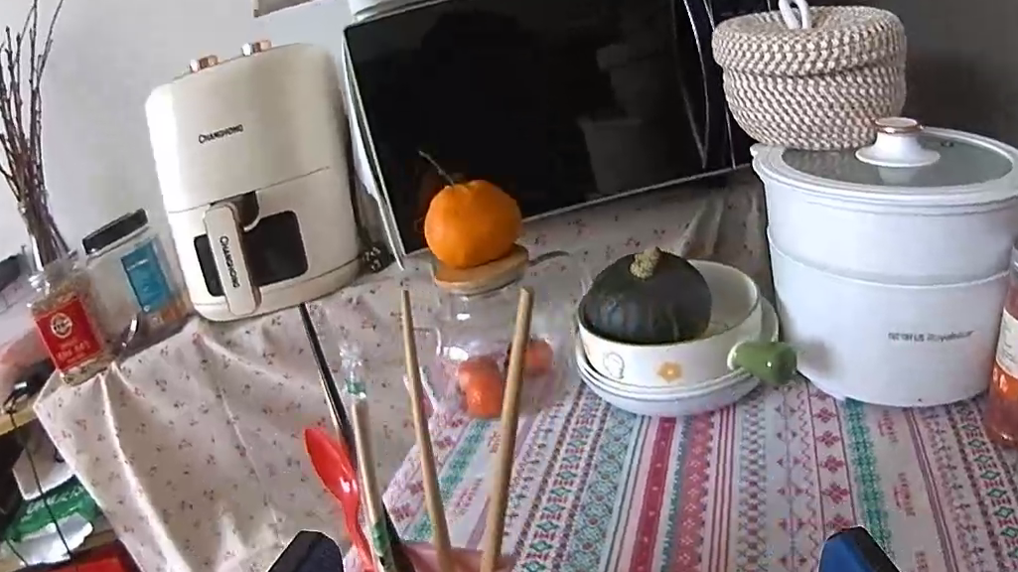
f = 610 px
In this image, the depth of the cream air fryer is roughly 0.531 m.
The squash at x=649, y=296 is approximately 0.100 m in width.
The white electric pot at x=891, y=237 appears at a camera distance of 0.352 m.
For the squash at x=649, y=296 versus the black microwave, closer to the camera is the squash.
